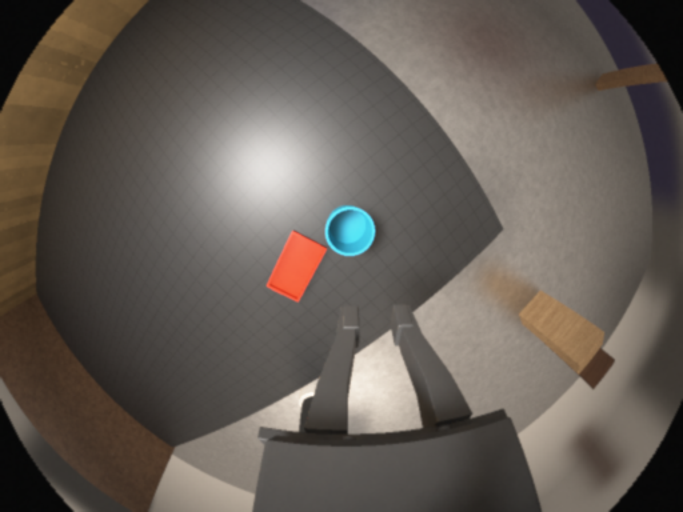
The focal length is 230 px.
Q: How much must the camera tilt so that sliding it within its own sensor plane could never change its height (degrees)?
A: 17
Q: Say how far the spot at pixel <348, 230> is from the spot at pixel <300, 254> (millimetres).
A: 82
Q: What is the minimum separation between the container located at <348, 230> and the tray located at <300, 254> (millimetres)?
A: 15
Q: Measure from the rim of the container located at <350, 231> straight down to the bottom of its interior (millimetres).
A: 54
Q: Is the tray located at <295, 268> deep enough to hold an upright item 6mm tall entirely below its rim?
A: yes
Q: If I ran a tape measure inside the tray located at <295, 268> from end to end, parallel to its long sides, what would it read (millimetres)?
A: 94
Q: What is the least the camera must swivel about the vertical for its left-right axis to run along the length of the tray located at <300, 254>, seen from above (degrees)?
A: 61
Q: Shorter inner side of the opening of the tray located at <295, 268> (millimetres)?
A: 51
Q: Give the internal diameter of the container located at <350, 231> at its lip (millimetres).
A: 57
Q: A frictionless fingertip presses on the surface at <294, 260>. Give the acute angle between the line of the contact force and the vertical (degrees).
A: 0
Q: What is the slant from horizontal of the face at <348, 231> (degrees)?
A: 0
